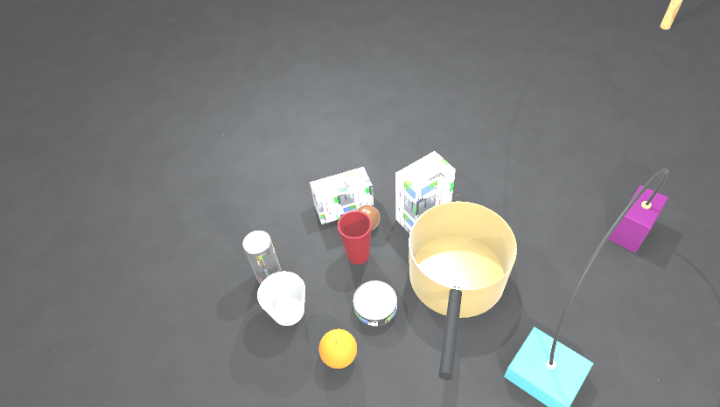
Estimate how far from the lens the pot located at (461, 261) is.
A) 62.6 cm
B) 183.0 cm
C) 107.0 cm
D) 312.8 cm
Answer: C
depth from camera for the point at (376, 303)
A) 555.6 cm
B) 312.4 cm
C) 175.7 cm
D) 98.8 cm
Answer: D
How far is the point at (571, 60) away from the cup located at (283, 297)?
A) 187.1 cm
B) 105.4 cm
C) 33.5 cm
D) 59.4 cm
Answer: B
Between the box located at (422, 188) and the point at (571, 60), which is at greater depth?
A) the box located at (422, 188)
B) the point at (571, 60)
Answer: B
